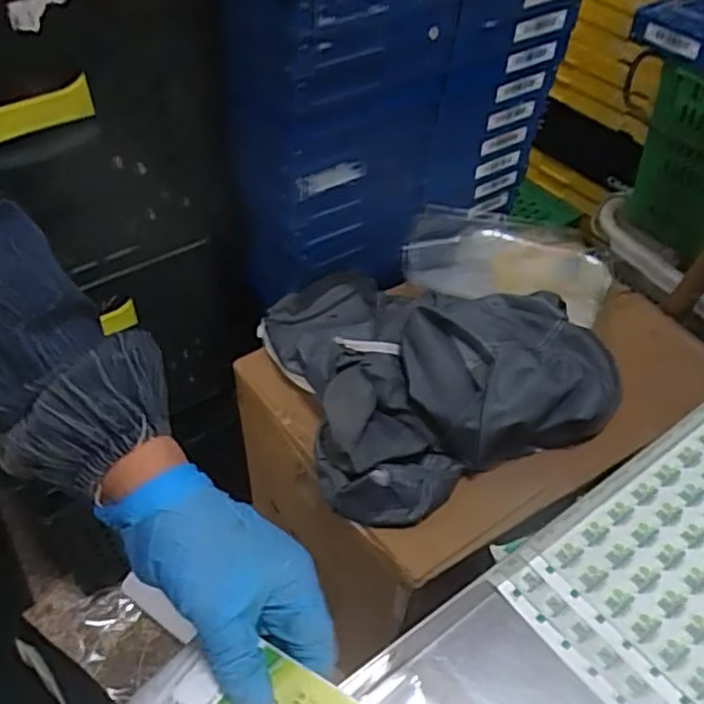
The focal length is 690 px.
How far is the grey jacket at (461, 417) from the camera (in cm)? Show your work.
Edge pixels: (270, 359), (614, 359)
Actual size ≈ 40.5 cm
Apparent size = 614 - 270 = 344 px
Distance = focal length * actual size / apparent size = 690 * 40.5 / 344 = 81.2 cm
